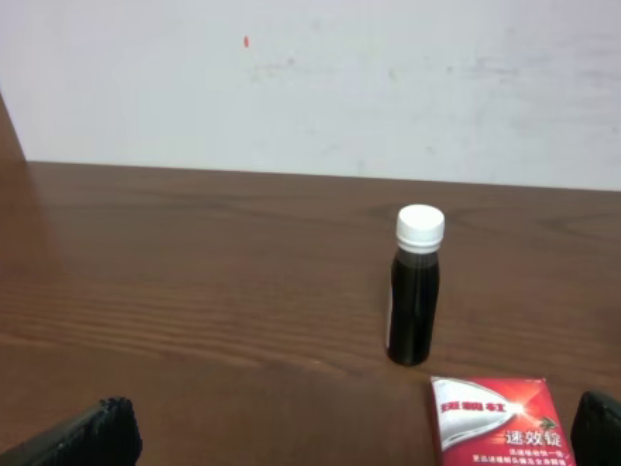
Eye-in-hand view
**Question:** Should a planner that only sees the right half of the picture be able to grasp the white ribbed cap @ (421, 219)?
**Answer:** yes

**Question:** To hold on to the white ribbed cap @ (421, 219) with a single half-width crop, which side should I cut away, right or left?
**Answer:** left

